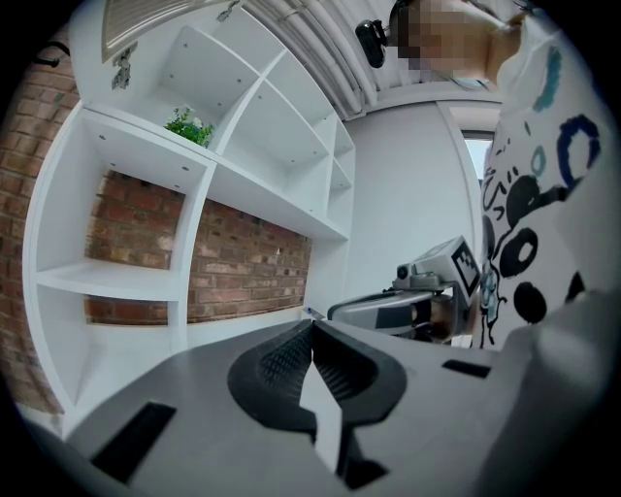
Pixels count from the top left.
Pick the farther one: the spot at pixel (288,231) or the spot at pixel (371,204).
spot at pixel (371,204)
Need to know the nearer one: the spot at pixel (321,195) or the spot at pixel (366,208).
spot at pixel (321,195)
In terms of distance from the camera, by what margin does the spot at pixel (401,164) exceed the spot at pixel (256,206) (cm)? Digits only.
49.9
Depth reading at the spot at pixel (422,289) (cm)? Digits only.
13.3
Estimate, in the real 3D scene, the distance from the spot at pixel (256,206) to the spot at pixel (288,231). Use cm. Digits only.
37.4
